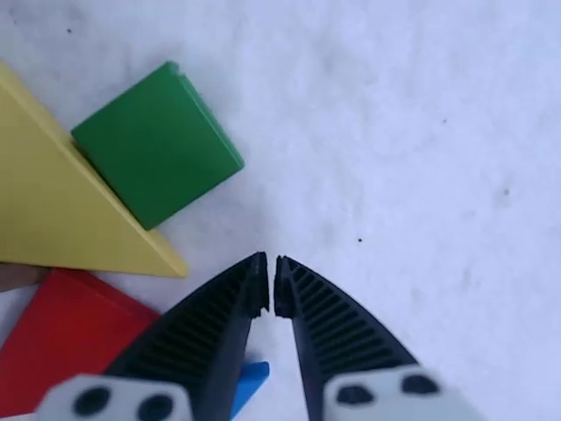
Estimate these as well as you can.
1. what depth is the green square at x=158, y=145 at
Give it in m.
Somewhere near 0.113 m.
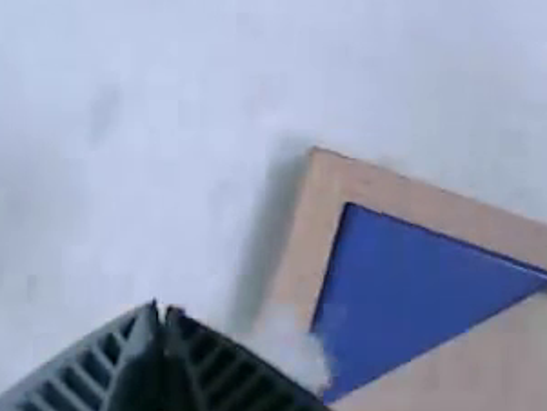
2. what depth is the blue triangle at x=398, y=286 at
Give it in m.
Somewhere near 0.177 m.
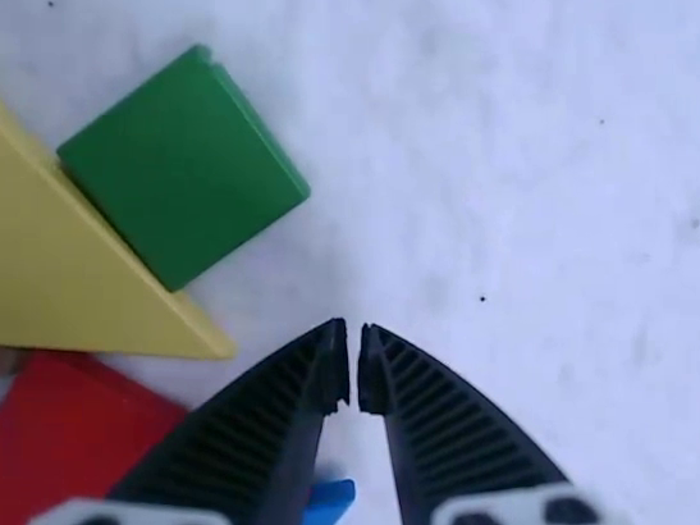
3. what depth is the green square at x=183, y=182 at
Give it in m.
Somewhere near 0.116 m.
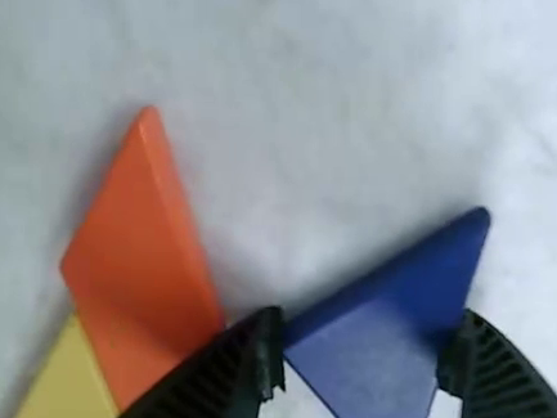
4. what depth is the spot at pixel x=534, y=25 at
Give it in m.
Somewhere near 0.093 m.
